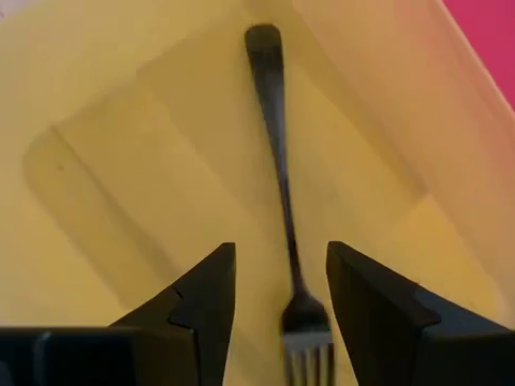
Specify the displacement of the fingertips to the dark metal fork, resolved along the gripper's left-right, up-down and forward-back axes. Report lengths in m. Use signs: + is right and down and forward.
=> [+0.017, +0.072, +0.046]
